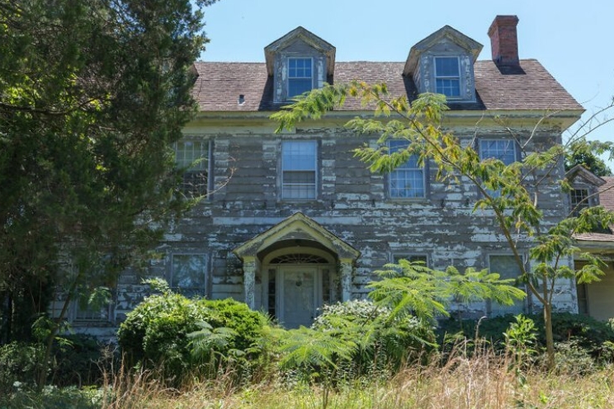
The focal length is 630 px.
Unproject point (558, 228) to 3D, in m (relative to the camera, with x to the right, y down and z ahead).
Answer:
(3.36, 0.33, 8.48)

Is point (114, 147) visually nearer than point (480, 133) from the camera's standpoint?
Yes

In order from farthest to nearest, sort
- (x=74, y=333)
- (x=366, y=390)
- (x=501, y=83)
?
(x=501, y=83)
(x=74, y=333)
(x=366, y=390)

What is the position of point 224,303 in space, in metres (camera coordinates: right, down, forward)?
(-1.39, 1.66, 10.53)

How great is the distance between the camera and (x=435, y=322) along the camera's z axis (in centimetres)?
842

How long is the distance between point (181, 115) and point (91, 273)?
284 cm

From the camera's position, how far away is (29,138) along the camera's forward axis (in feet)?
28.1

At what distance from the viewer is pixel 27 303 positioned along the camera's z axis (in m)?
12.7

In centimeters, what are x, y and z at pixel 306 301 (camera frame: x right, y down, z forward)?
(-1, 252, 1639)

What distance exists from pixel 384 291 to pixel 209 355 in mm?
3410

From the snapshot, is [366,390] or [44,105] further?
[44,105]

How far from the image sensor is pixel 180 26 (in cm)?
982

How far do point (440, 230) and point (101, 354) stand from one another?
8.65m

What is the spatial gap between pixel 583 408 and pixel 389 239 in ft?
33.7

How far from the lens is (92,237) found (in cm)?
848

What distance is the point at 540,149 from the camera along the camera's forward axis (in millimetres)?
16258

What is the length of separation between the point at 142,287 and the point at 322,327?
9.89m

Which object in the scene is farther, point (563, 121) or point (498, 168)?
point (563, 121)

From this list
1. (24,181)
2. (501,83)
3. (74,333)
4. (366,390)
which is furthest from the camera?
(501,83)

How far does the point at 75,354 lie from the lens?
12.7 m

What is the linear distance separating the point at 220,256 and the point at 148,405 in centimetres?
980

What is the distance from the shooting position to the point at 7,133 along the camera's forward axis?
861 cm

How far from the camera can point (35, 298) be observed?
13439 mm
